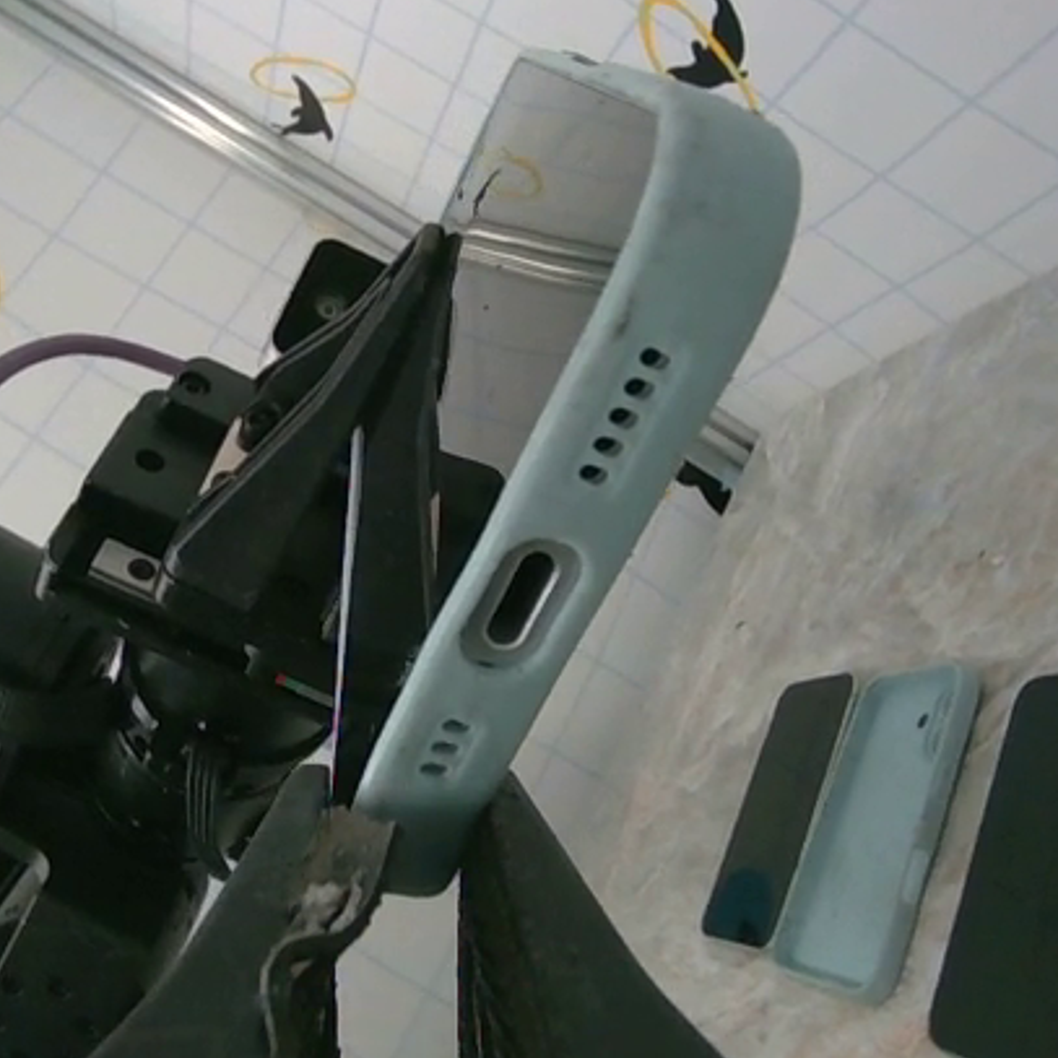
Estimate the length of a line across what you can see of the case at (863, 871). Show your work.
True span ~ 15.0 cm
Edge pixels: (826, 989), (927, 669)
Apparent span = sqrt((927 - 826)**2 + (989 - 669)**2) = 336 px
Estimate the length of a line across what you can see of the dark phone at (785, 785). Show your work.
True span ~ 14.1 cm
Edge pixels: (733, 938), (822, 680)
Apparent span = sqrt((822 - 733)**2 + (938 - 680)**2) = 273 px
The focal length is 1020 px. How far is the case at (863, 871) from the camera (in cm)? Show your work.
Distance = focal length * true span / apparent span = 1020 * 15.0 / 336 = 45.5 cm
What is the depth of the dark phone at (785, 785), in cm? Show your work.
Distance = focal length * true span / apparent span = 1020 * 14.1 / 273 = 52.7 cm
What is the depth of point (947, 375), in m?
0.632
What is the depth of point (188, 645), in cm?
21.7
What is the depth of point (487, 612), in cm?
7.6
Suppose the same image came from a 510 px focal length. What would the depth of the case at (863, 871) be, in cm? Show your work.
Distance = focal length * true span / apparent span = 510 * 15.0 / 336 = 22.8 cm
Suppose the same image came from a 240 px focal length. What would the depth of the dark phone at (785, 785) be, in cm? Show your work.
Distance = focal length * true span / apparent span = 240 * 14.1 / 273 = 12.4 cm
